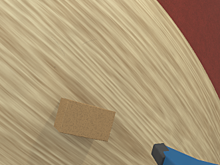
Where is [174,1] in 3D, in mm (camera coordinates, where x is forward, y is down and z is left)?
(1302, -650, -549)

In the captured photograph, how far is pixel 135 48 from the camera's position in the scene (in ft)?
1.000

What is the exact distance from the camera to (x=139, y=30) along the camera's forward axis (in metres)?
0.311

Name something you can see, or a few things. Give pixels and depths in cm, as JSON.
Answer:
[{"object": "box", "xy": [84, 120], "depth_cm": 21.5}]

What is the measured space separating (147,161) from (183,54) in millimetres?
232

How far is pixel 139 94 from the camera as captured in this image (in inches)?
12.01

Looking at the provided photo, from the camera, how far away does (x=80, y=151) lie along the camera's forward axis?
0.827 feet

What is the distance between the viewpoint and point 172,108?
34.6 centimetres

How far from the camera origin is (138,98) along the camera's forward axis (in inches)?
11.98

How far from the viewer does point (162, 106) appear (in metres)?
0.332

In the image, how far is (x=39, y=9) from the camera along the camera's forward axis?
0.229 metres

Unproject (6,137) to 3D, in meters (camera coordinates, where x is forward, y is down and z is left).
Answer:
(0.202, 0.074, 0.135)
